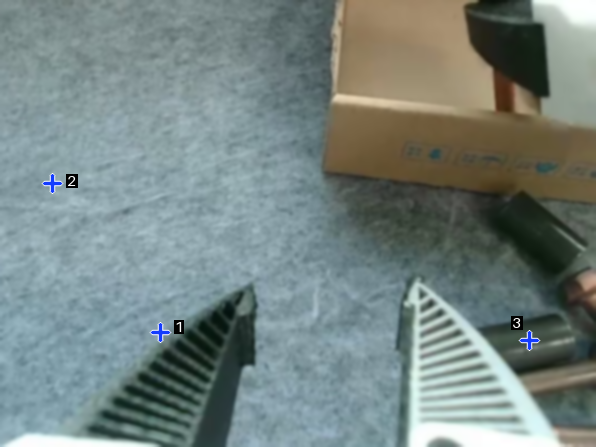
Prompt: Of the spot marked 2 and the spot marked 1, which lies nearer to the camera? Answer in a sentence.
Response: I'd say the spot marked 1.

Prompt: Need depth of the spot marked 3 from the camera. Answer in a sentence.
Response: I'd say 18.6 centimetres.

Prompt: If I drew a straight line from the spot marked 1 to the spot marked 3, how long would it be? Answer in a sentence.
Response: It comes to 14.0 centimetres.

